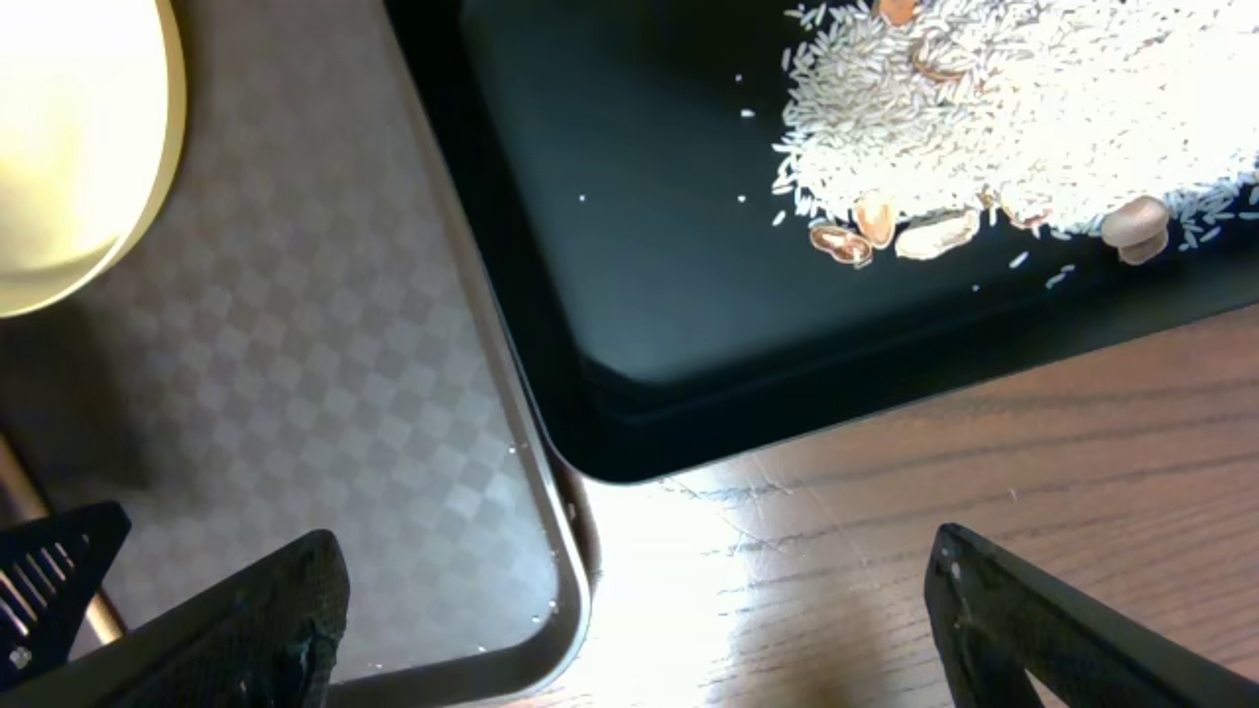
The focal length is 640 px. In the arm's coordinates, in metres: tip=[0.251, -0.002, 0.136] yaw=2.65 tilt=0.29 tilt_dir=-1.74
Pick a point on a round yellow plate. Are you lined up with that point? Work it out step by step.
Round yellow plate: at (93, 91)
Where the gripper would land: (663, 384)
Gap right in the picture ≈ -0.216 m
Gap up in the picture ≈ 0.109 m
Picture right, in the arm's axes = (cos(yaw), sin(yaw)) = (cos(2.65), sin(2.65)) = (-0.882, 0.472)
Picture up, in the arm's axes = (-sin(yaw), cos(yaw)) = (-0.472, -0.882)
Move = gap right × picture right + gap up × picture up = -0.216 × (-0.882, 0.472) + 0.109 × (-0.472, -0.882) = (0.139, -0.198) m
Target = tip + move = (0.251, -0.002) + (0.139, -0.198) = (0.390, -0.200) m
Length of the move = √(0.139² + (-0.198)²) = 0.242 m
Lined up (within 0.02 m)? 0.242 ≥ 0.02, so no
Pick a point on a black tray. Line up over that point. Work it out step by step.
Black tray: at (705, 343)
Where the gripper would land: (663, 384)
Gap right in the picture ≈ 0.015 m
Gap up in the picture ≈ 0.016 m
Picture right, in the arm's axes = (cos(yaw), sin(yaw)) = (cos(2.65), sin(2.65)) = (-0.882, 0.472)
Picture up, in the arm's axes = (-sin(yaw), cos(yaw)) = (-0.472, -0.882)
Move = gap right × picture right + gap up × picture up = 0.015 × (-0.882, 0.472) + 0.016 × (-0.472, -0.882) = (-0.021, -0.007) m
Target = tip + move = (0.251, -0.002) + (-0.021, -0.007) = (0.230, -0.009) m
Length of the move = √((-0.021)² + (-0.007)²) = 0.022 m
Lined up before moving (within 0.02 m)? 0.022 ≥ 0.02, so no
